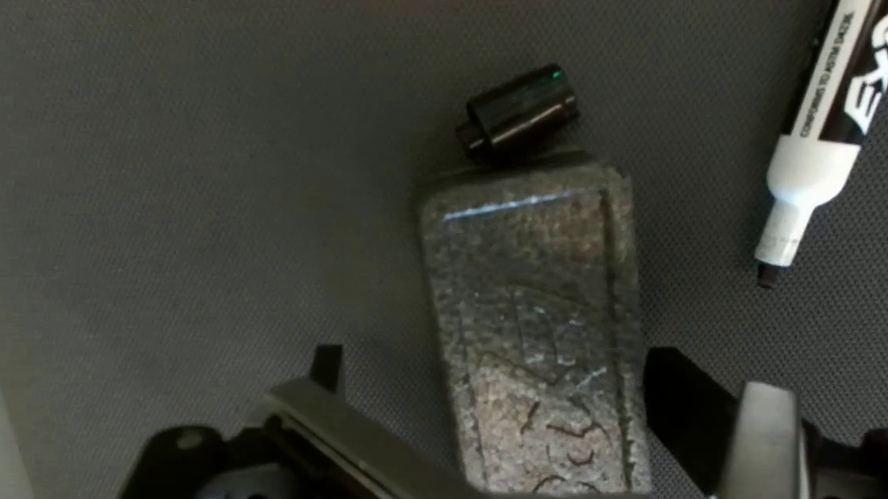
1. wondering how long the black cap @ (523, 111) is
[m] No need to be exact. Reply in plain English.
The length of the black cap @ (523, 111) is about 0.03 m.
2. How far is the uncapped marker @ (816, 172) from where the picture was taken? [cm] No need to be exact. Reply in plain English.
Looking through the camera, the uncapped marker @ (816, 172) is about 14 cm away.
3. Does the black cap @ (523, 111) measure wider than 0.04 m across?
no
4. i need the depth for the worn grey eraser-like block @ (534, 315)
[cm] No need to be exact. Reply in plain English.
The distance from the camera to the worn grey eraser-like block @ (534, 315) is 14 cm.
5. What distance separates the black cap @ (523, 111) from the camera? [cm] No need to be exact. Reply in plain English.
The black cap @ (523, 111) has a depth from the camera of 14 cm.
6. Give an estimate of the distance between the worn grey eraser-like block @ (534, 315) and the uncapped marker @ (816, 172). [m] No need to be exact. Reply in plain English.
The real-world distance between the worn grey eraser-like block @ (534, 315) and the uncapped marker @ (816, 172) is approximately 0.08 m.
